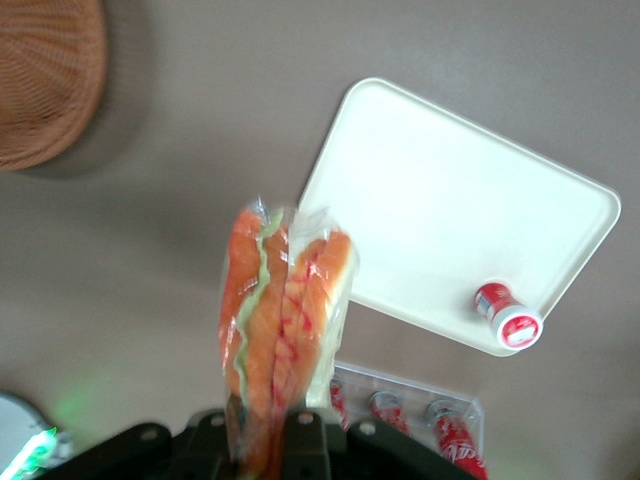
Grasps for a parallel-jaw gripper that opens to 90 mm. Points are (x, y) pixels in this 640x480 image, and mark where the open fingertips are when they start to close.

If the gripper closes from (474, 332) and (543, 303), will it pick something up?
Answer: Yes

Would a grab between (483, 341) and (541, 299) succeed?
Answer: Yes

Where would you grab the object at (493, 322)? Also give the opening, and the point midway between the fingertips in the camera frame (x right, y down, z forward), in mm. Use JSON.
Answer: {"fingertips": [[482, 334], [535, 299]], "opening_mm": 77, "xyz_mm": [234, 91, 486]}

